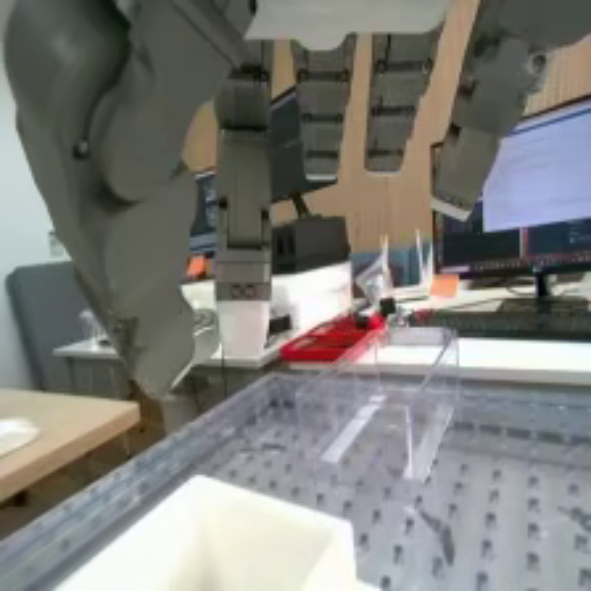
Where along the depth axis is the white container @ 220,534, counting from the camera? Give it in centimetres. The depth is 21.0 cm.
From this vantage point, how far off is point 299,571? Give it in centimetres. Its depth is about 18.3 cm.
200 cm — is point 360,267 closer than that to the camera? no
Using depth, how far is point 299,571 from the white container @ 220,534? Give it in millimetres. approx 53 mm
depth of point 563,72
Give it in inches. Around 88.1 in.
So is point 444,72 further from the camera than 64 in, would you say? yes
